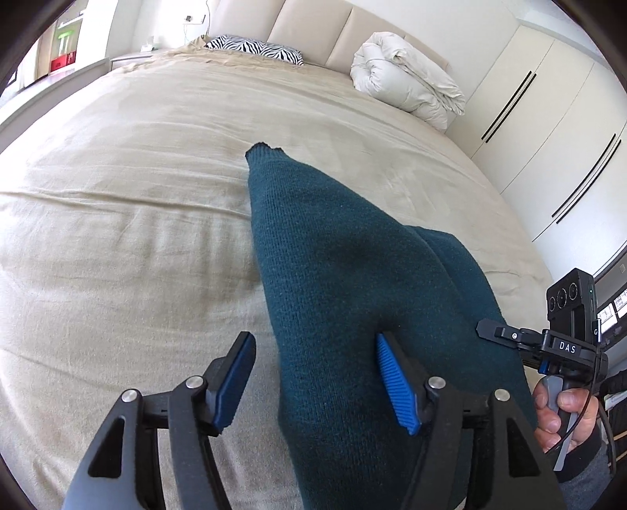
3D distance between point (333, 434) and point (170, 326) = 10.3 cm
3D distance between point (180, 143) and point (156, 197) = 9.8 cm
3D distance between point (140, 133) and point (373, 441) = 34.8 cm
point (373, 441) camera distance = 8.0 cm
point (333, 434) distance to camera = 8.0 cm
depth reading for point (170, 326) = 11.8 cm
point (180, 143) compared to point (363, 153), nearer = Point (180, 143)
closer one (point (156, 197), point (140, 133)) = Point (156, 197)
